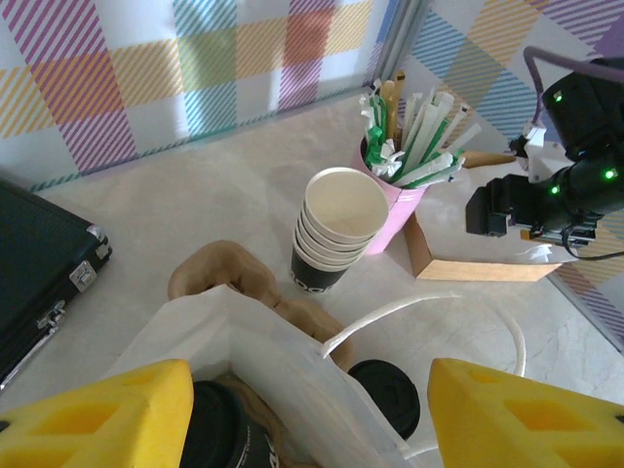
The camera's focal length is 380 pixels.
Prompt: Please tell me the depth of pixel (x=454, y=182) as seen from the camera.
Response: 65 centimeters

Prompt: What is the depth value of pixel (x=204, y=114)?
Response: 63 centimeters

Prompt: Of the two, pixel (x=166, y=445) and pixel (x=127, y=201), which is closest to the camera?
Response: Pixel (x=166, y=445)

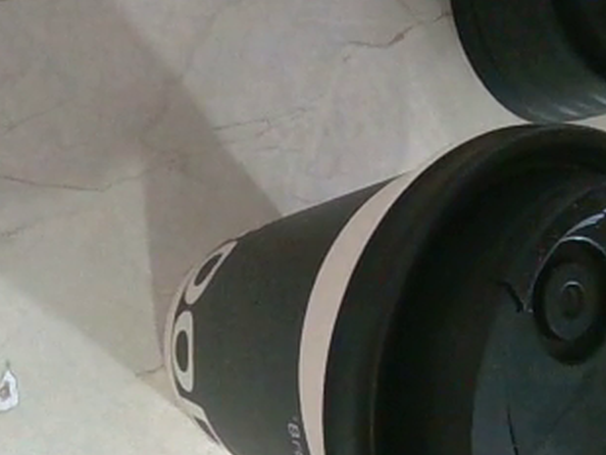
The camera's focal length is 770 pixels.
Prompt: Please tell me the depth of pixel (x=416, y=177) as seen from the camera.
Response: 12 centimeters

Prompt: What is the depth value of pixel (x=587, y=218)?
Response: 11 centimeters

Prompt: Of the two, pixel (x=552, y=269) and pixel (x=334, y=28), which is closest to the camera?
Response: Pixel (x=552, y=269)

